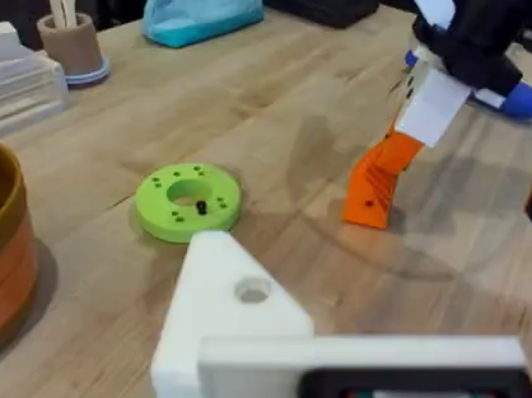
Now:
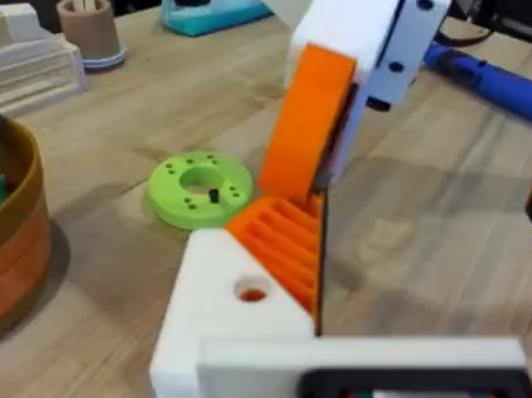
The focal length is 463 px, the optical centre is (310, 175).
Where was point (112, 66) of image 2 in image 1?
[96, 81]
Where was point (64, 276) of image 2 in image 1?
[52, 296]
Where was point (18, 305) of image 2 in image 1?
[6, 328]
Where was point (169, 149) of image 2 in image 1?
[156, 162]
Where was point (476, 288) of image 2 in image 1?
[466, 287]
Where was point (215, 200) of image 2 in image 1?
[203, 211]
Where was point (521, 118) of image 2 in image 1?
[505, 117]
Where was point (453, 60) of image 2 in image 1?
hidden
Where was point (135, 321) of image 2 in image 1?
[126, 337]
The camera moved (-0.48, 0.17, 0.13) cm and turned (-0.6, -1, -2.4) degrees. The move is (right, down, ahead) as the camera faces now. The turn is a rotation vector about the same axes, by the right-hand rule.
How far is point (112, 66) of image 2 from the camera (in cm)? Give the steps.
Match in image 1: (96, 81)
Lens distortion: small
Corrected for the turn = (96, 81) rotated by (0.6, 1, 2.4) degrees = (109, 68)
Parallax in x = 109 - 112 = -3 px, too small to triangulate
Depth by eye ≈ 57.1 cm
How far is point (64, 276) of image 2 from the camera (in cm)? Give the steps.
Match in image 1: (52, 296)
Lens distortion: small
Corrected for the turn = (52, 296) rotated by (0.6, 1, 2.4) degrees = (58, 279)
Parallax in x = 58 - 64 = -6 px, too small to triangulate
Depth by eye ≈ 32.8 cm
